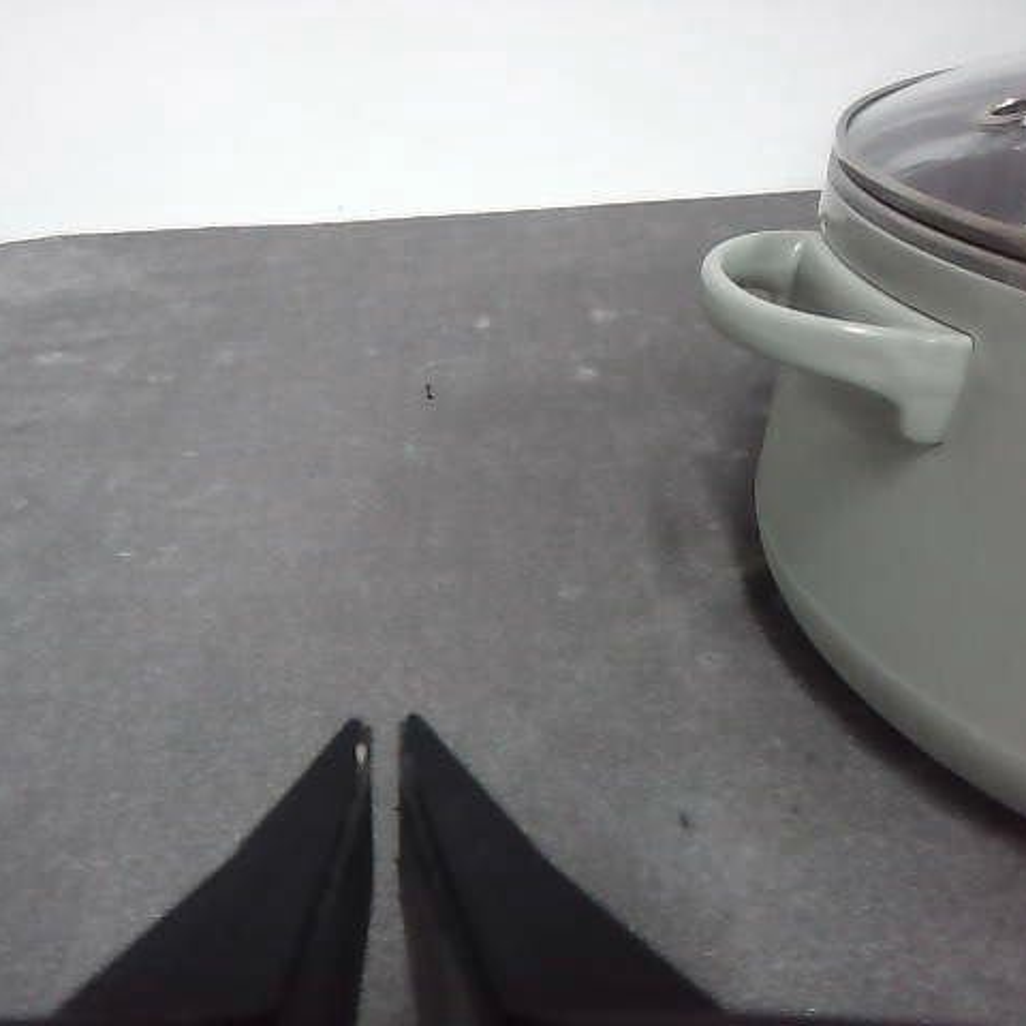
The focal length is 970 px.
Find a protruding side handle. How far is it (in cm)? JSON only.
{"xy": [909, 358], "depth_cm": 20.1}
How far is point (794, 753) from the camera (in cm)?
27.1
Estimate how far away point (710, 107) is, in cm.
68.3
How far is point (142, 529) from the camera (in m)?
0.391
